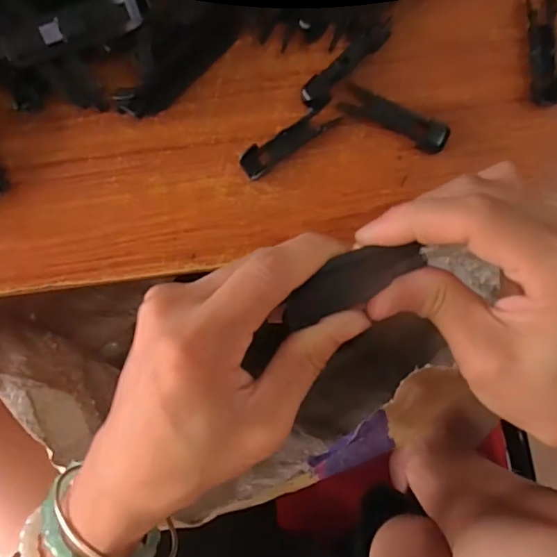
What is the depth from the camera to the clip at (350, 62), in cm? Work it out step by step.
Opposite edges: (389, 18), (305, 104)
True size parallel to the image plane ≈ 5.9 cm
Size in pixels = √((389 − 305)² + (104 − 18)²) = 120 px
Focal length ≈ 510 px
Depth = focal length × true size ÷ size in pixels = 510 × 5.9 ÷ 120 = 25.1 cm
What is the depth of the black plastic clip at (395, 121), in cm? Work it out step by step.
Opposite edges: (344, 89), (449, 136)
True size parallel to the image plane ≈ 5.8 cm
Size in pixels = √((449 − 344)² + (136 − 89)²) = 115 px
Depth = focal length × true size ÷ size in pixels = 510 × 5.8 ÷ 115 = 25.7 cm
